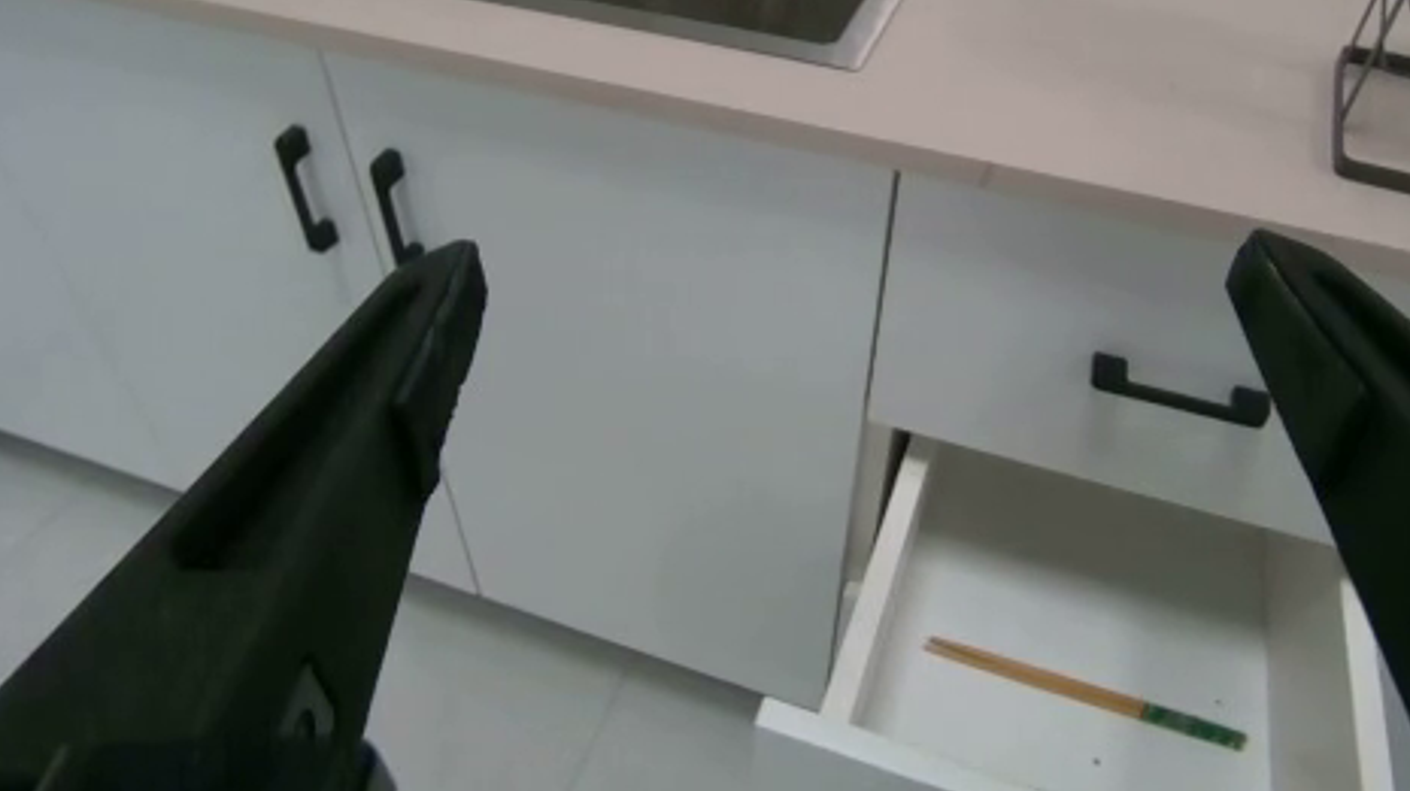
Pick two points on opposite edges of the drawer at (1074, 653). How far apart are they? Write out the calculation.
Physical span ≈ 32.6 cm
Edge pixels: (860, 596), (1384, 737)
Span in the image = √((1384 − 860)² + (737 − 596)²) = 543 px
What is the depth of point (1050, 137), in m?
0.550
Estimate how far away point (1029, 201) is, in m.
0.556
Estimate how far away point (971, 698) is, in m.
0.744
